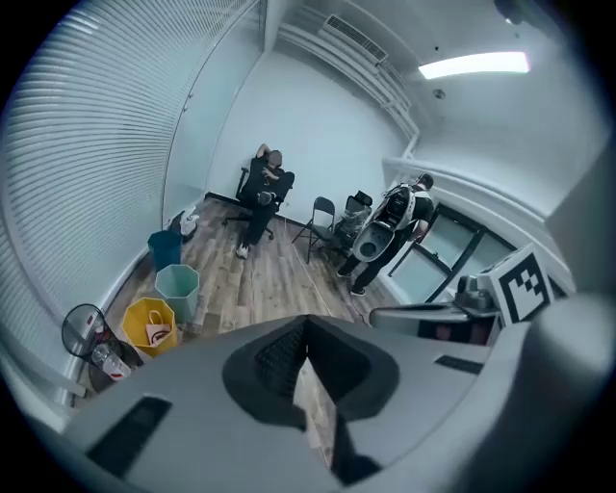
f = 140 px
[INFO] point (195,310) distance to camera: 73.8cm.
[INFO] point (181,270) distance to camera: 64.5cm.
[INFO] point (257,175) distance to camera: 162.5cm.
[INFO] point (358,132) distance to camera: 202.4cm.
